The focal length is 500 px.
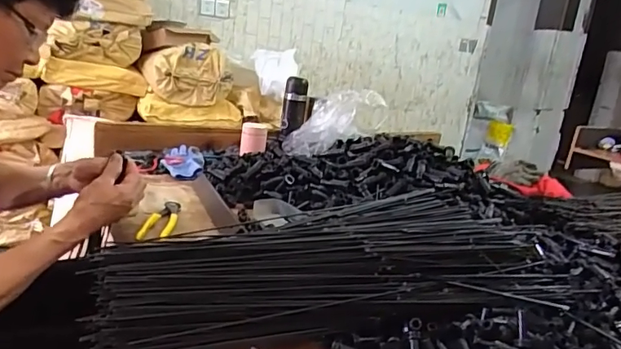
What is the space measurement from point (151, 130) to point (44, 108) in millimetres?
1200

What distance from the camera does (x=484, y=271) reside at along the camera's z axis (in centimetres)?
62.9

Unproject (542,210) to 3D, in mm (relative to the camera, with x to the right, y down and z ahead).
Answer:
(458, 72, 979)

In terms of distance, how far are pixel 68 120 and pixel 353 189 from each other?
60.56 inches

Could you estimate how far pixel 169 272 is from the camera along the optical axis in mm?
547

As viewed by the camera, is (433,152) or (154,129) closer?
(433,152)

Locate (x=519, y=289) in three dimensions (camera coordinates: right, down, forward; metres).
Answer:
(0.261, 0.144, 0.619)

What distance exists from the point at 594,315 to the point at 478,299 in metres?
0.145

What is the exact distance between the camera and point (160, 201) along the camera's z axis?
0.987m

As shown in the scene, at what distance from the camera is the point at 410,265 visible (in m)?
0.615

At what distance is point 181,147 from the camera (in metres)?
1.200

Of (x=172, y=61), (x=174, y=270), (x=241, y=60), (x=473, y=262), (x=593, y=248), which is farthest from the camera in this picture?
(x=241, y=60)

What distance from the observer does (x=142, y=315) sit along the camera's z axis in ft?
1.648

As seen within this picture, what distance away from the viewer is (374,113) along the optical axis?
1204mm

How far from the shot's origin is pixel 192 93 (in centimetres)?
218.2

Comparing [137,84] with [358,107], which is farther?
[137,84]

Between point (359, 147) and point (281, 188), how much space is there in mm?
200

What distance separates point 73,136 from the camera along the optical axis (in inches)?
80.84

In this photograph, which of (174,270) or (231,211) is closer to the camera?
(174,270)

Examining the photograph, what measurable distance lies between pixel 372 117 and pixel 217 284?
0.749 meters

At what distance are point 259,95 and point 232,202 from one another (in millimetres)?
1340

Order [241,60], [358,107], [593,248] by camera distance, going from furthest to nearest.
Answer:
1. [241,60]
2. [358,107]
3. [593,248]

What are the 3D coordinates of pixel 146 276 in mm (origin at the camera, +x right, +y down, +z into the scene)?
(-178, 111, 538)
